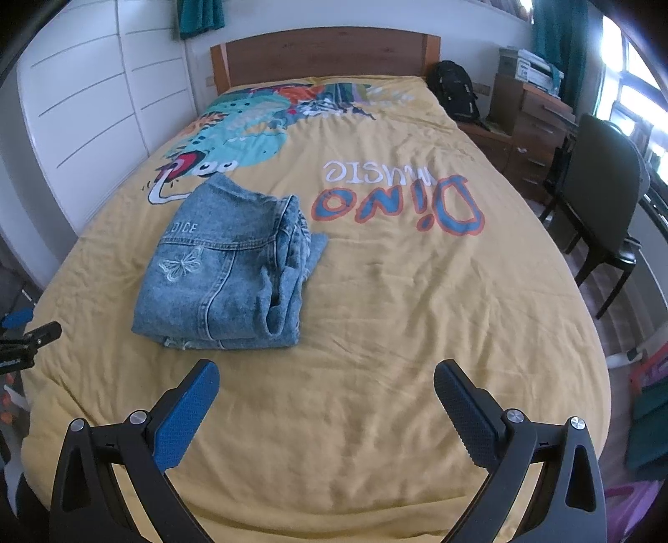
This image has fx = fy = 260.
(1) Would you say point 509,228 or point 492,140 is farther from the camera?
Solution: Point 492,140 is further.
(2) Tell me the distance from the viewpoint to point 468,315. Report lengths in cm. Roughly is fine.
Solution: The camera is 32 centimetres from point 468,315.
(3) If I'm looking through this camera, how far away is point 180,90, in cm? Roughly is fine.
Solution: Roughly 127 centimetres.
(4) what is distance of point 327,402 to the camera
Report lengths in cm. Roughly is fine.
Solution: 27 centimetres or so.
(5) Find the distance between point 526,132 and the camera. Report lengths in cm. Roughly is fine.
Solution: About 106 centimetres from the camera.
